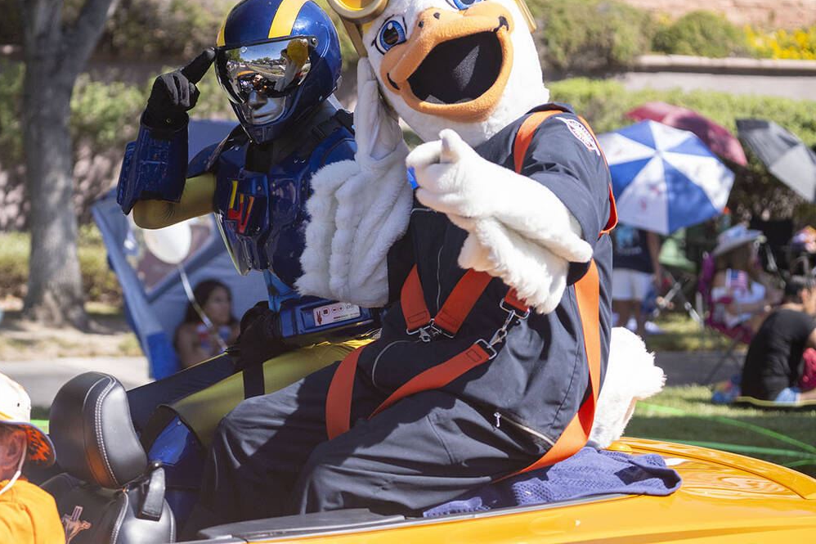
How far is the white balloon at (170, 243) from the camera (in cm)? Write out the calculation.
Endpoints: (143, 238), (191, 238)
Physical size ≈ 30.9 cm
Size in the image = 191 - 143 = 48 px
Focal length ≈ 2130 px
Depth = focal length * physical size / size in the image = 2130 * 30.9 / 48 = 1371.2 cm
